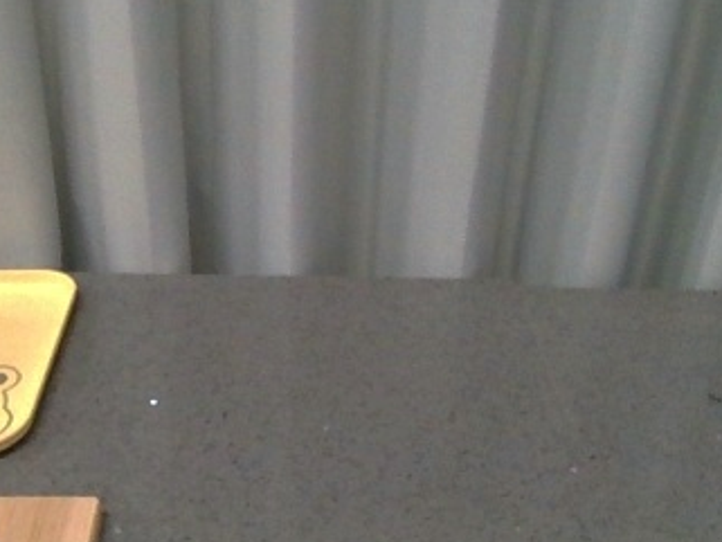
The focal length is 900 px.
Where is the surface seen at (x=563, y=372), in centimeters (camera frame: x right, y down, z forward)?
(14.0, 7.1, 63.9)

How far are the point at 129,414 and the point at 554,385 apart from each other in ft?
0.94

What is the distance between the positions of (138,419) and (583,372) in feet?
1.01

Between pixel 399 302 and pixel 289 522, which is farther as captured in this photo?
pixel 399 302

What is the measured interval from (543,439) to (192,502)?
22.1 cm

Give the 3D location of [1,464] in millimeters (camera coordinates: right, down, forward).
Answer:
(-216, 116, 514)

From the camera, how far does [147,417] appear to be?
56.3 centimetres

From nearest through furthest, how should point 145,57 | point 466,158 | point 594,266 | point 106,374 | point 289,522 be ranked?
point 289,522 → point 106,374 → point 145,57 → point 466,158 → point 594,266

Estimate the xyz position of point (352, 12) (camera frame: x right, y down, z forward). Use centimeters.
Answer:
(-0.8, -19.5, 68.7)

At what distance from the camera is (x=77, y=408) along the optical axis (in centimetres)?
57.1

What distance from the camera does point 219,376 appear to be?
61.1 centimetres

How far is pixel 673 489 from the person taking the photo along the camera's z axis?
52.9cm

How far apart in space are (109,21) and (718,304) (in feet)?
1.70

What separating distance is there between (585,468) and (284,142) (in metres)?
0.33

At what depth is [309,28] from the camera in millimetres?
662

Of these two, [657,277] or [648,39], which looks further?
[657,277]

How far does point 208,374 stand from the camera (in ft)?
2.01

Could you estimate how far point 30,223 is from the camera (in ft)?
2.31

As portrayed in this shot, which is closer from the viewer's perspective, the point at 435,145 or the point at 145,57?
the point at 145,57

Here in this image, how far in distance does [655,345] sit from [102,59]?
0.46 metres

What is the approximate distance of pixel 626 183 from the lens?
728 millimetres

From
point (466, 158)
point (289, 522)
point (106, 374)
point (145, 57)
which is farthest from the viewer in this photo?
point (466, 158)

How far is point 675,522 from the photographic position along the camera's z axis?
50.4 cm
